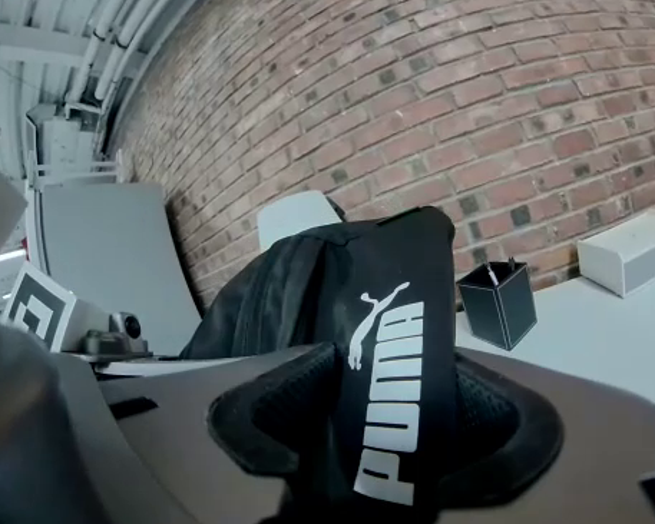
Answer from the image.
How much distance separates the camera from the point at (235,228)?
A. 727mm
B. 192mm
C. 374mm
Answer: A
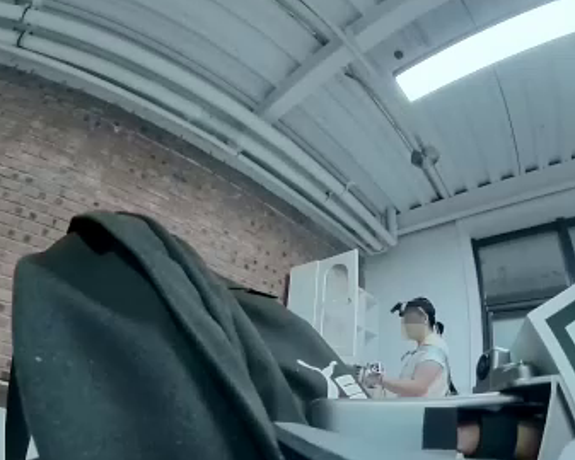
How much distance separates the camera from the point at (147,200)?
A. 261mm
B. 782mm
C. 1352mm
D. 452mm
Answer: C
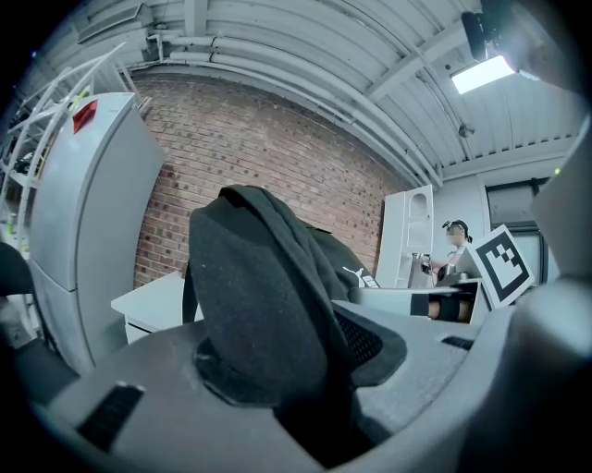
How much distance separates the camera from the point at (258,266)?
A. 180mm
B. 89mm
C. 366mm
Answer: B
